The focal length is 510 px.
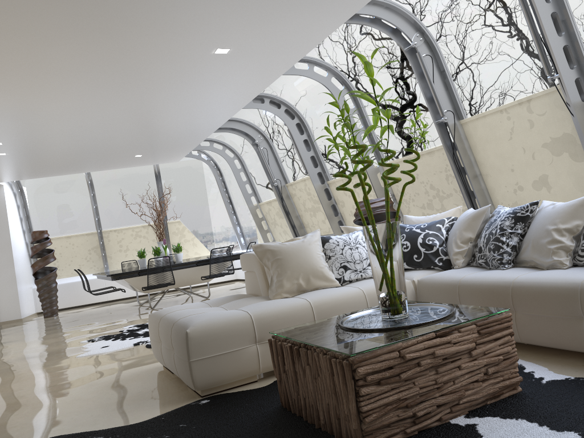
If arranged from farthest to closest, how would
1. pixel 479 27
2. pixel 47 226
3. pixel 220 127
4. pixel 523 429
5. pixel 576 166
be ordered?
pixel 47 226 → pixel 220 127 → pixel 479 27 → pixel 576 166 → pixel 523 429

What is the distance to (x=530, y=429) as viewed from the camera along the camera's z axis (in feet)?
6.85

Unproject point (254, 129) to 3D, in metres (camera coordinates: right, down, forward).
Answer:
(-0.72, -1.70, 9.64)

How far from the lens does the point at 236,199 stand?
1245 cm

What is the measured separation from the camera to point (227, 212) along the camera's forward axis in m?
12.6

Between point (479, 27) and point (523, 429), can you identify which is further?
point (479, 27)

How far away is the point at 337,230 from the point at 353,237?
4.19m

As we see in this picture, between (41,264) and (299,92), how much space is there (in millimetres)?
6557

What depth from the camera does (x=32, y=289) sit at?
11.6 metres

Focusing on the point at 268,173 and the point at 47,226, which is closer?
the point at 268,173

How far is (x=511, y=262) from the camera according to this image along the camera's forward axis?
355cm

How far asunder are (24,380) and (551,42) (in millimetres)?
5499

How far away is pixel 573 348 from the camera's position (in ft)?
9.36

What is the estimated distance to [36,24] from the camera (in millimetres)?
3999

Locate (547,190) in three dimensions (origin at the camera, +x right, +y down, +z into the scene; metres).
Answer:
(2.57, -0.28, 5.09)

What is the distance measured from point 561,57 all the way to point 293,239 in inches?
108

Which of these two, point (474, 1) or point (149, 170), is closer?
point (474, 1)

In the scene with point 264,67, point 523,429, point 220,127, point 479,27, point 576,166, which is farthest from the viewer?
point 220,127

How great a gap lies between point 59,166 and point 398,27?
279 inches

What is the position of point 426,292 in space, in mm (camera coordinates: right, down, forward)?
(1032, 567, 3885)

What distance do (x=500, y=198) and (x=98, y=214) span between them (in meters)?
9.50

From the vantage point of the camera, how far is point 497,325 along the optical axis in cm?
249

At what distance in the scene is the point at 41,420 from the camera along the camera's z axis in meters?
3.32
